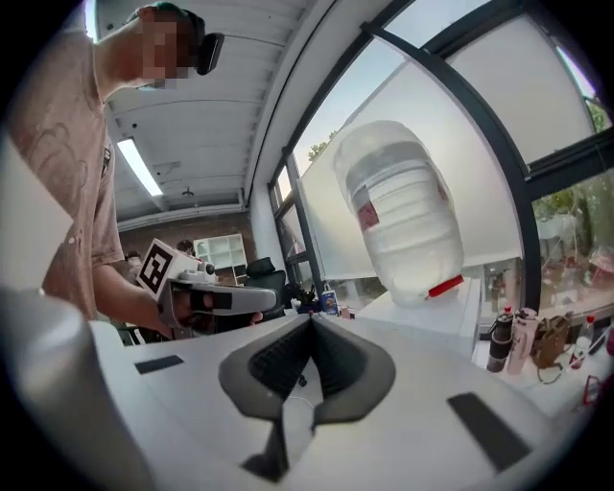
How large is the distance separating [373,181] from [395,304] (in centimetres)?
30.7

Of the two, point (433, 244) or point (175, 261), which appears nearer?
point (175, 261)

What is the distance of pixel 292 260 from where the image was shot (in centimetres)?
215.1

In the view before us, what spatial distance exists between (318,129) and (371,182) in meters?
1.374

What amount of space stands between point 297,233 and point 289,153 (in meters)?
1.094

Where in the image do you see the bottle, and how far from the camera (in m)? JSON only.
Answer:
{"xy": [402, 217], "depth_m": 0.260}

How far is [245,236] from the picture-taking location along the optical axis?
3092 mm

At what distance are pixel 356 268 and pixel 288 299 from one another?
3.654 feet

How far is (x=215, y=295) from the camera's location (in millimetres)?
141

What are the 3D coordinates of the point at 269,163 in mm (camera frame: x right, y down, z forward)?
(-619, -1206, 1998)

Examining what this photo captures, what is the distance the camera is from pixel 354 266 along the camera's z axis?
117.3cm

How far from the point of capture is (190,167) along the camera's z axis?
1.751 metres

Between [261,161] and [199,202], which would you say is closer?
[261,161]

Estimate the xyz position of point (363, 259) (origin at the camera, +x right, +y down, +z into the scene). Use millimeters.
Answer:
(412, 129, 1080)

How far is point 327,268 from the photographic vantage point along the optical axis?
151.6 centimetres

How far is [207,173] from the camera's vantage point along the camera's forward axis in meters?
2.046

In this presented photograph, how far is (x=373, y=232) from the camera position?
1.049 ft

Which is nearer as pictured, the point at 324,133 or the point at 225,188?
the point at 324,133
